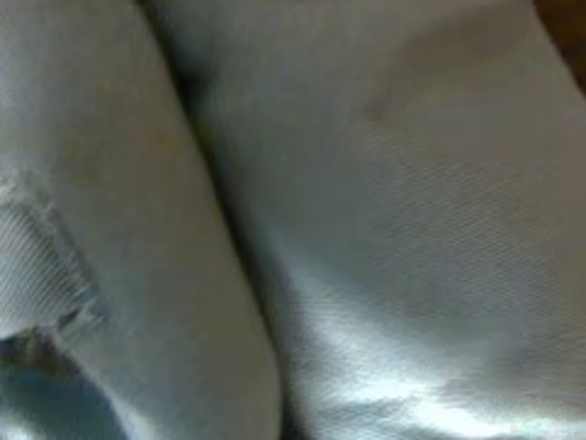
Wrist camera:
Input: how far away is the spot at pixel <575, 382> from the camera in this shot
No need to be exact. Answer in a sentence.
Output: It's roughly 4 inches from the lens.
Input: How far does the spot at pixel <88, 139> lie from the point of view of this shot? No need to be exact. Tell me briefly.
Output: About 4 inches from the camera.
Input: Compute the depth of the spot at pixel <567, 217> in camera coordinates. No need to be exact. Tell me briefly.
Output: Roughly 4 inches.
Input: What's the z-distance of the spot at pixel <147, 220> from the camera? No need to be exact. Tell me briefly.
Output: Maybe 4 inches.
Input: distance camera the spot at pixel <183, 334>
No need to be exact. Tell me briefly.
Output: Depth: 4 inches.
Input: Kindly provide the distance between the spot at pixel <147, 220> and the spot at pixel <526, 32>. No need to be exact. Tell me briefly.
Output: About 2 inches, straight-line.
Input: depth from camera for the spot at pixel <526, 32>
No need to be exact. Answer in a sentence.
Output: I'd estimate 4 inches.
